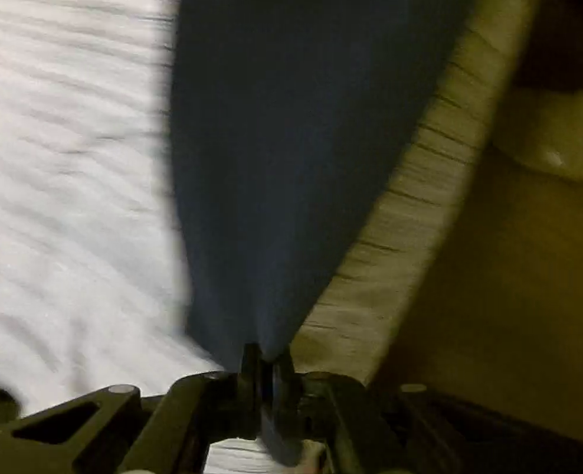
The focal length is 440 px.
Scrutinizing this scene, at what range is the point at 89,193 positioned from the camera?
23.0 centimetres

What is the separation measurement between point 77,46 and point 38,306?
16.7cm

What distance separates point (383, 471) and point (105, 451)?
5.0cm

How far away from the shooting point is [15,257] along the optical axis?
0.826ft

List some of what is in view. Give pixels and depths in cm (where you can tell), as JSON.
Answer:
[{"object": "floor", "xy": [570, 298]}, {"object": "striped white bedspread", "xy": [51, 180], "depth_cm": 23.1}]

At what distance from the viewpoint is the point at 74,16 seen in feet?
0.66

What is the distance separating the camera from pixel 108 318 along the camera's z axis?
247 millimetres

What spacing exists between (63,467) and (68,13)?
0.23 meters

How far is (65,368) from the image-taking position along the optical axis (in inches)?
10.37

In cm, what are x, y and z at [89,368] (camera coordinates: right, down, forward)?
(-13.1, 8.5, 25.7)

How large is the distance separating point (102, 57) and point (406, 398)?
0.697ft

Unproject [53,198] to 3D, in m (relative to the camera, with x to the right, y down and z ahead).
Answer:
(-0.140, -0.024, 0.235)

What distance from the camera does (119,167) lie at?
0.731 feet

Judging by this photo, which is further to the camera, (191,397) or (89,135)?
(89,135)

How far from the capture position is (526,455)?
6.1 cm

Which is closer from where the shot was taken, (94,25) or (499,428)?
(499,428)

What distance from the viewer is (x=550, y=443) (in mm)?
63

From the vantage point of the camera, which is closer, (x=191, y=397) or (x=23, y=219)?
(x=191, y=397)
